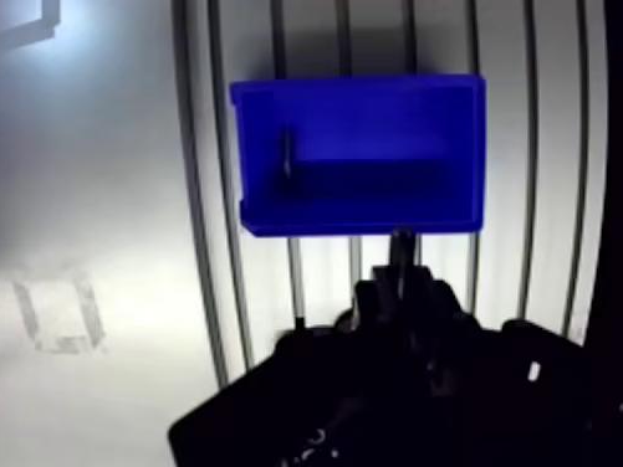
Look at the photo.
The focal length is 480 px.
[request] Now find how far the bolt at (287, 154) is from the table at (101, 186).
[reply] 16.0 cm
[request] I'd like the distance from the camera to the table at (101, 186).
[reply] 37.3 cm
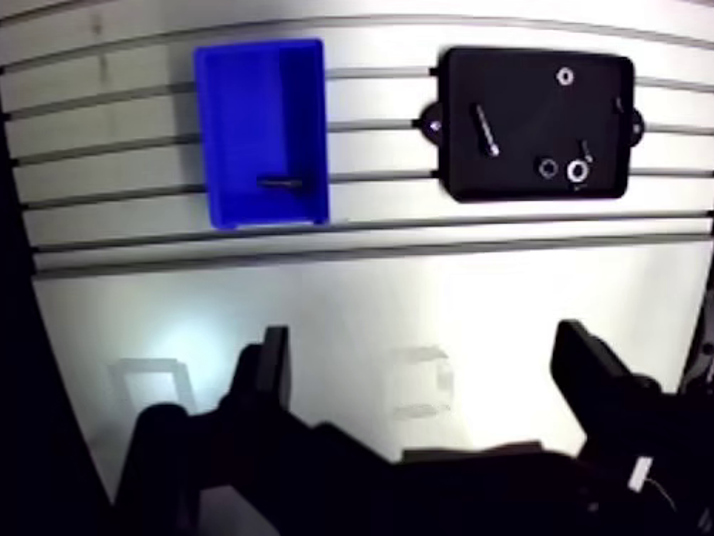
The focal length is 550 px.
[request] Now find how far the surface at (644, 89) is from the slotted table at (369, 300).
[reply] 37.3 cm
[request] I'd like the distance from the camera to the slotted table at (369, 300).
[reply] 56.1 cm
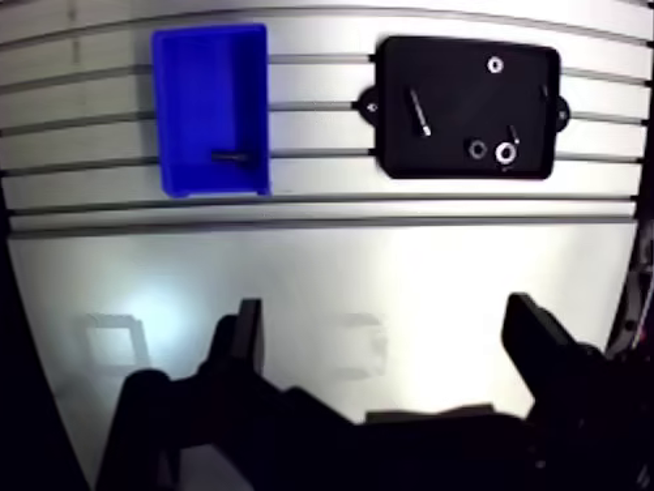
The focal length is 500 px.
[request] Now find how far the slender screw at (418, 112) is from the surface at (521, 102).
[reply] 12.3 cm
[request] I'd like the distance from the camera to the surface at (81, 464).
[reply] 66.4 cm
